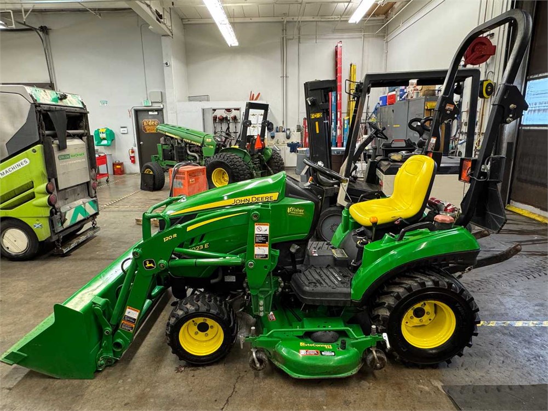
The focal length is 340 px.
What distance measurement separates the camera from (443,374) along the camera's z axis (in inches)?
84.0

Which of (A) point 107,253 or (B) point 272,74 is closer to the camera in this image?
(A) point 107,253

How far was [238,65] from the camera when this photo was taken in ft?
38.1

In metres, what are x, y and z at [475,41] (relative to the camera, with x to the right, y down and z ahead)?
(1.92, -1.56, 3.21)

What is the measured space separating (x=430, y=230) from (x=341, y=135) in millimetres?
9530

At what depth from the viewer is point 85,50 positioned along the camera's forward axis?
10.8 metres

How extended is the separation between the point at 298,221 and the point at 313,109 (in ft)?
9.91

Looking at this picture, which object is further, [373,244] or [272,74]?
[272,74]

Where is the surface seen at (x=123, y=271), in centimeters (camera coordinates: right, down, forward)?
(-99, 43, 222)

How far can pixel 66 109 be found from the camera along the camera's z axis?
409 centimetres

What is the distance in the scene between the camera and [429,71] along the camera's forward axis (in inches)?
172

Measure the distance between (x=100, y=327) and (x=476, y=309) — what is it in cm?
233

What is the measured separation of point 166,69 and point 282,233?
9857mm

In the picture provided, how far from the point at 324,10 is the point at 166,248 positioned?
35.6ft

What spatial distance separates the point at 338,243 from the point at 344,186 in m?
1.88

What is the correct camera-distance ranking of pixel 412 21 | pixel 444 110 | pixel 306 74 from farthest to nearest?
pixel 306 74
pixel 412 21
pixel 444 110

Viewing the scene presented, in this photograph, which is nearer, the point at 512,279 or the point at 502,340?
the point at 502,340

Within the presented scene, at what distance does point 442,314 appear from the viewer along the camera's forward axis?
2.18 m

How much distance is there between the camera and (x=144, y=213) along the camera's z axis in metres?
2.16

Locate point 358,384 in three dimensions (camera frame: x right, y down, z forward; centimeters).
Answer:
(51, 108, 203)

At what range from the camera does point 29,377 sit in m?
2.12

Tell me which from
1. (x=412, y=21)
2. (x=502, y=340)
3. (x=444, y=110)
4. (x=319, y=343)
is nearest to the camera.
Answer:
(x=319, y=343)

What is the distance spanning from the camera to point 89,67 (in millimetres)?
10922
